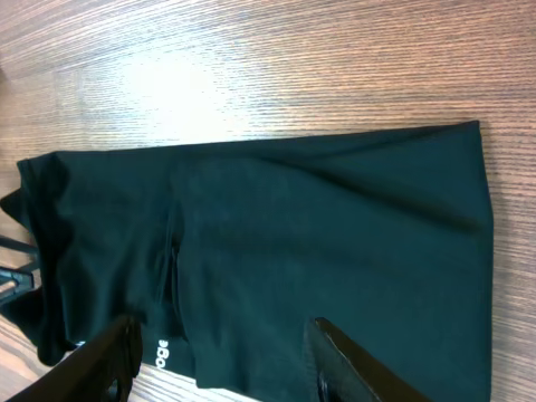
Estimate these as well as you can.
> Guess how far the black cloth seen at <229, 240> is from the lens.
about 11in
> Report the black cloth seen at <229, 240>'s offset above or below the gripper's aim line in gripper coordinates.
3in down
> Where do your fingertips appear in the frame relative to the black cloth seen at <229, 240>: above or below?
below
